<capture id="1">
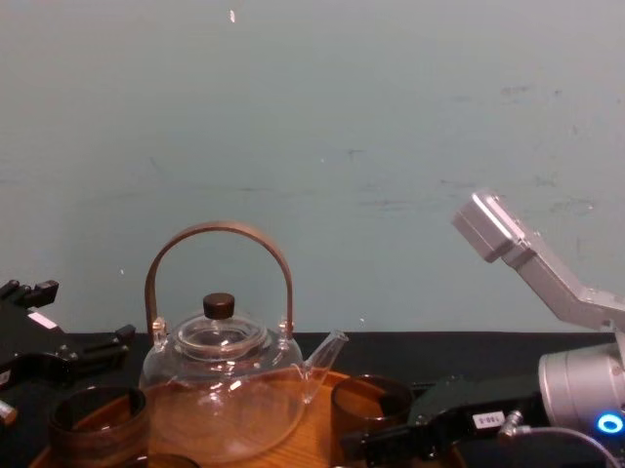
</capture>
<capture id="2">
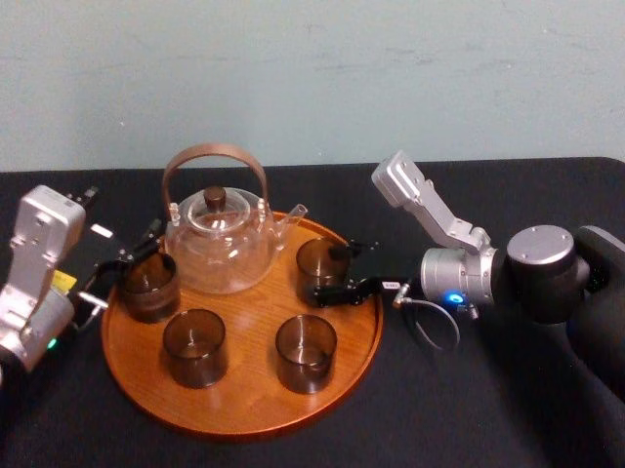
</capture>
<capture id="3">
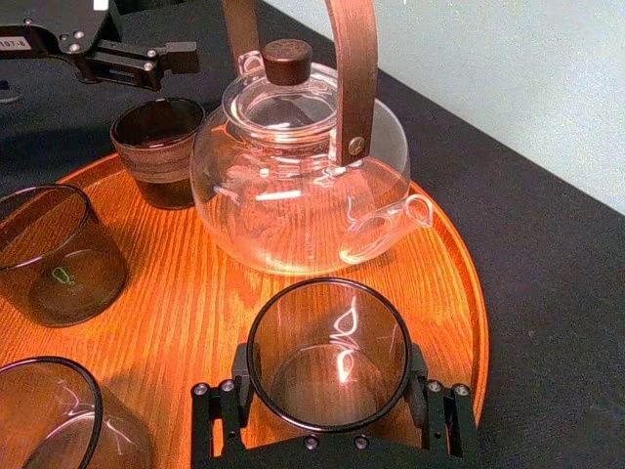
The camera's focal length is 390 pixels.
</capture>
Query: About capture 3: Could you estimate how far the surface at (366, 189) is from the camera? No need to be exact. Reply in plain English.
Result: It's roughly 21 cm from the lens.
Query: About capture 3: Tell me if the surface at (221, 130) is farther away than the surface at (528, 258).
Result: no
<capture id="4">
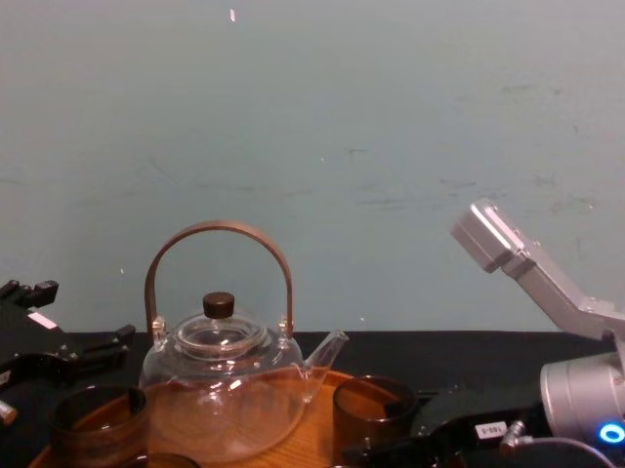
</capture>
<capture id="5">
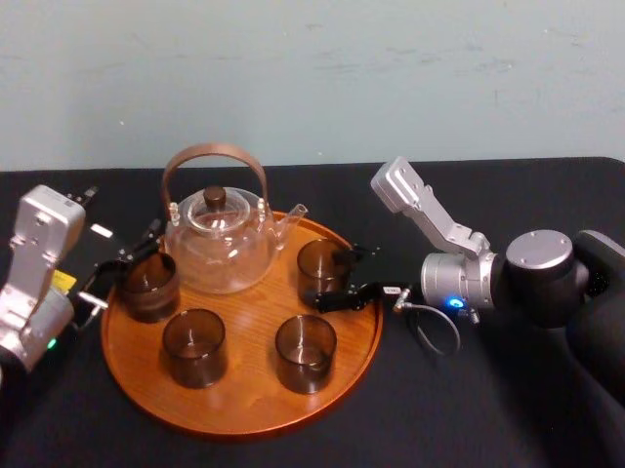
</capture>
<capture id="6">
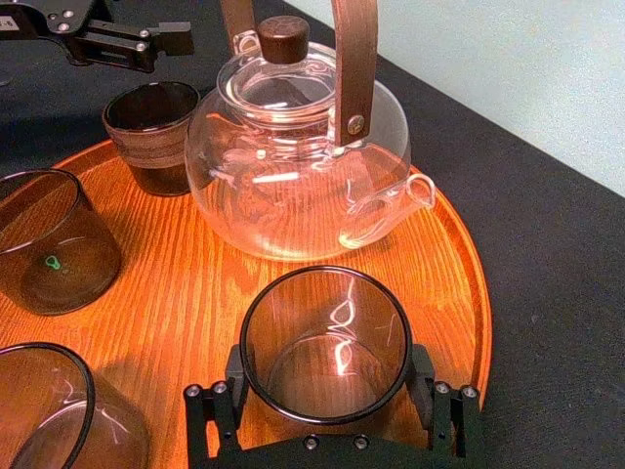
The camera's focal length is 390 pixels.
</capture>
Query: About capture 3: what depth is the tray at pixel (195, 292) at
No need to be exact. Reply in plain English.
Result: Close to 25 cm.
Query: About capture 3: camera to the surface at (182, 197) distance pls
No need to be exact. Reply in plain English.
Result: Maybe 29 cm.
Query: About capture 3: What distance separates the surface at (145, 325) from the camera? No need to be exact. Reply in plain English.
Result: The depth is 24 cm.
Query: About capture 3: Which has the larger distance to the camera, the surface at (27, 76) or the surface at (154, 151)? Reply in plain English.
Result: That would be the surface at (27, 76).
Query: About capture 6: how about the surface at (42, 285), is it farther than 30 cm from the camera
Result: no
